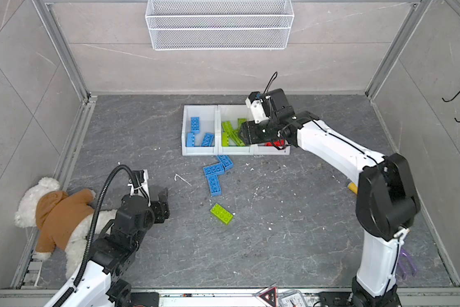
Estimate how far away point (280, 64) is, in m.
1.16
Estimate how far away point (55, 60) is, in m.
1.06
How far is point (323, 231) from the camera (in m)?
0.88
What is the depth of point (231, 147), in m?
1.04
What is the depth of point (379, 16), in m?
1.01
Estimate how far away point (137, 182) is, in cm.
71.2
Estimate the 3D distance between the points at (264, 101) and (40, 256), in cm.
73.2
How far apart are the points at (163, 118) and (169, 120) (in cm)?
2.5
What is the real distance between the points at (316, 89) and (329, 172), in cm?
40.7
